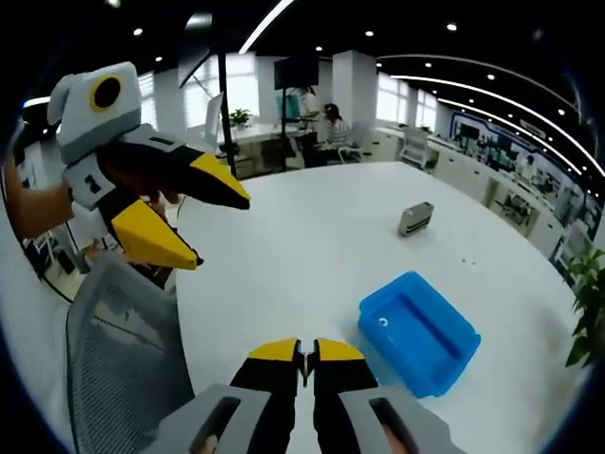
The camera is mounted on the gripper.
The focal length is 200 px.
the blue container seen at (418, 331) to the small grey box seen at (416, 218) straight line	269 mm
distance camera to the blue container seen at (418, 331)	251 mm
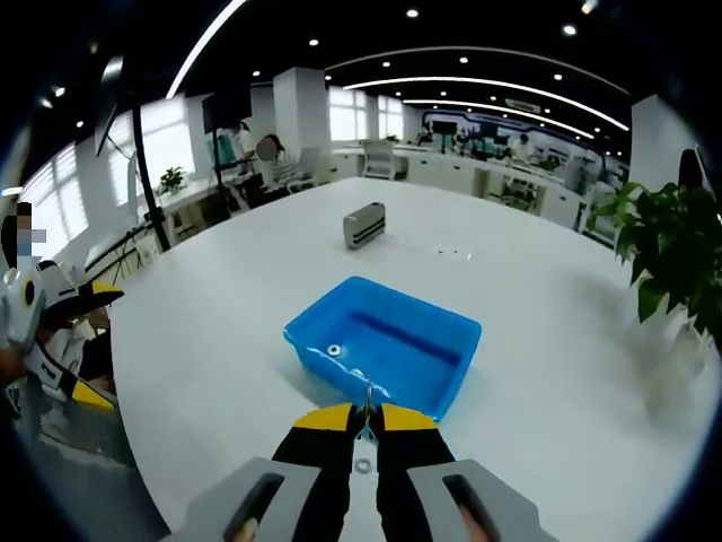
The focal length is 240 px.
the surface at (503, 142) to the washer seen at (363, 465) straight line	5913 mm
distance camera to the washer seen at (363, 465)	162 mm
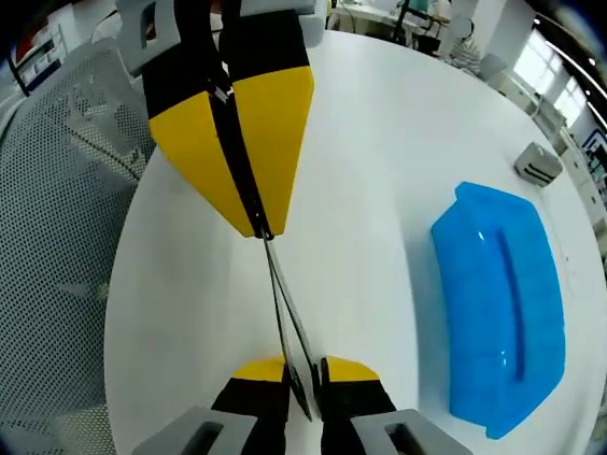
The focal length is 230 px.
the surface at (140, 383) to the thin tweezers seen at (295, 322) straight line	117 mm
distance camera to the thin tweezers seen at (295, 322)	119 mm
